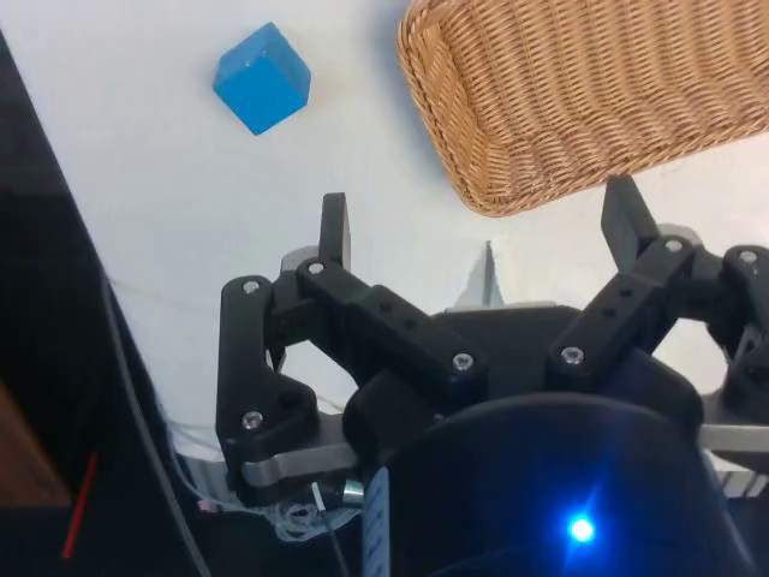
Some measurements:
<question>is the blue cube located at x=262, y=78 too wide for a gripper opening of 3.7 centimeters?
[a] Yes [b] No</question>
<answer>[a]</answer>
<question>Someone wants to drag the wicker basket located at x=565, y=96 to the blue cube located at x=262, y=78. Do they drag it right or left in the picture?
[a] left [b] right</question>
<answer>[a]</answer>
